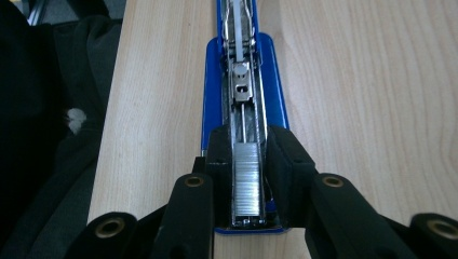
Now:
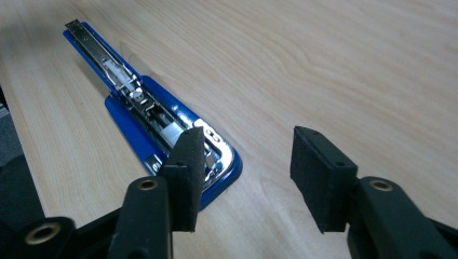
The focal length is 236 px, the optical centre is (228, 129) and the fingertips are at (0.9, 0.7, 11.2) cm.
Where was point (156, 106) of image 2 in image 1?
[250, 101]
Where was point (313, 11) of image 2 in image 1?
out of view
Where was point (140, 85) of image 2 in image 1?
[252, 58]
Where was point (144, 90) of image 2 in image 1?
[252, 67]
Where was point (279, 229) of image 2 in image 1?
out of view
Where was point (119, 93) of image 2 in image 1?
[224, 51]
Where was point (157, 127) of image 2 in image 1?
[234, 127]
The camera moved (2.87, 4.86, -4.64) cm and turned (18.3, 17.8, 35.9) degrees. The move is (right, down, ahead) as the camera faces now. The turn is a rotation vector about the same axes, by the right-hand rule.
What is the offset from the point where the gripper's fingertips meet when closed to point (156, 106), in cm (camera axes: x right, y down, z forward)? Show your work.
In image 1: (250, 101)
Lens distortion: small
Corrected for the turn = (250, 101) rotated by (-18.3, -17.8, -35.9) degrees = (182, 188)
Shift in y = 188 − 106 = 82 px
Pixels from centre = 188 − 129 = 59 px
Depth = (focal length × move down − pixels from centre × move ahead) / shift = (236 × 4.86 − 59 × (-4.64)) / 82 = (1146.96 − (-273.76)) / 82 = 1420.72 / 82 = 17.3 cm
Right of the camera = (x − centre x) × depth / focal length = (156 − 228) × 17.3 / 236 = -5.3 cm
Down from the camera = (y − centre y) × depth / focal length = (106 − 129) × 17.3 / 236 = -1.7 cm
From the fingertips = (right, down, depth) − fingertips = (-5.3, -1.7, 17.3) − (0.9, 0.7, 11.2) = (-6.2, -2.4, 6.1) cm
Would the fingertips close on that exact spot? no
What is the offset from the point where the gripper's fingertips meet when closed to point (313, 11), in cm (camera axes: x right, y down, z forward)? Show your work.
In image 1: out of view, so can't triangulate
Depth by eye ≈ 27.1 cm
Right of the camera ≈ 9.9 cm
Down from the camera ≈ -13.7 cm
From the fingertips = (right, down, depth) − fingertips = (9.9, -13.7, 27.1) − (0.9, 0.7, 11.2) = (9.0, -14.4, 15.9) cm
Would the fingertips close on that exact spot? no
